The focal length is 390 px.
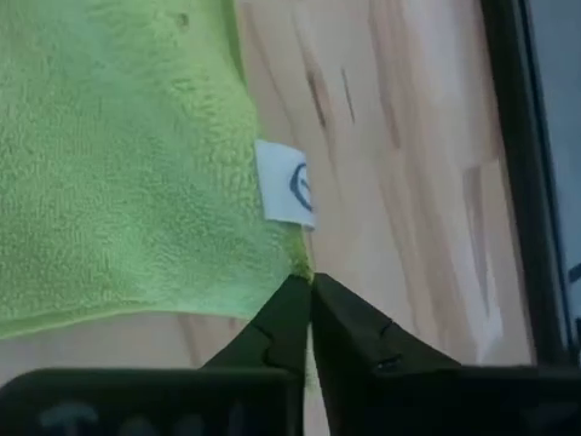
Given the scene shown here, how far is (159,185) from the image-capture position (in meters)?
0.150

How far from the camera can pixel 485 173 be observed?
0.272 m

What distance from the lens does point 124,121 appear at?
0.147 m

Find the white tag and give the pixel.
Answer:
(286, 182)

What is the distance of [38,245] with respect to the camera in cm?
13.9

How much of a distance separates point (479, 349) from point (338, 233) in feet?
0.480

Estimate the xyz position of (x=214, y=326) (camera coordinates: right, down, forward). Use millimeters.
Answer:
(-35, 50, 179)

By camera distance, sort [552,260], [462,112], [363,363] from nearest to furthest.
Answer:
1. [363,363]
2. [462,112]
3. [552,260]

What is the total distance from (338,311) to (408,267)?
0.171 m

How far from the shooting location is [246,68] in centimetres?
18.4

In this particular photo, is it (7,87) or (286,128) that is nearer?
(7,87)

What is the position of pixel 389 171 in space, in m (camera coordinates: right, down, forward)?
(0.056, -0.027, 0.229)

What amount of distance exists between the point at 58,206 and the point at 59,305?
3.8 centimetres

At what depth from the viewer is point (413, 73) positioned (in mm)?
237

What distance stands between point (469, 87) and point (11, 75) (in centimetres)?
25.3

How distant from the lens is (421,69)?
240 millimetres

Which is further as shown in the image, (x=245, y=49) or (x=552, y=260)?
(x=552, y=260)

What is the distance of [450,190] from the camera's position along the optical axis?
10.07 inches
